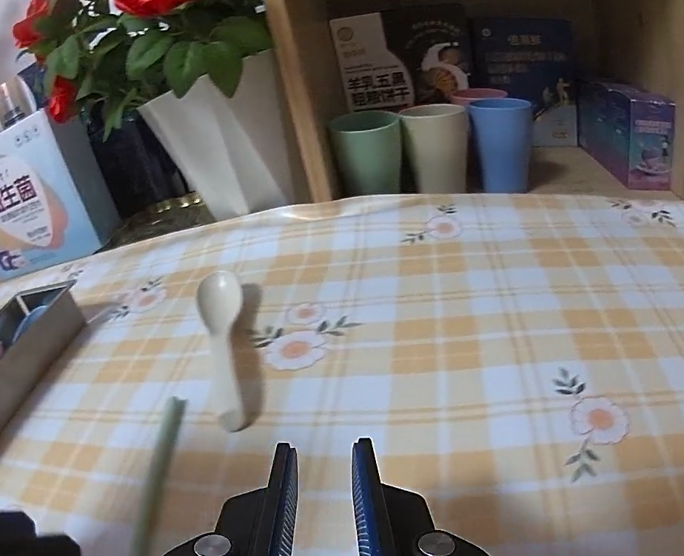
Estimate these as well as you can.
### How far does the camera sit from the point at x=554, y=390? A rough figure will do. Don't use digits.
two hundred nine millimetres

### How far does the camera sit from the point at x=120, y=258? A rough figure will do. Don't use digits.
four hundred eighty-seven millimetres

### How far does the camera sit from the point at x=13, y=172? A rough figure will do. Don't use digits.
five hundred forty-seven millimetres

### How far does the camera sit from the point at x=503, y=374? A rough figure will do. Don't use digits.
two hundred twenty-six millimetres

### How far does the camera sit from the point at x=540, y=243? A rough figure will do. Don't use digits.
three hundred forty-two millimetres

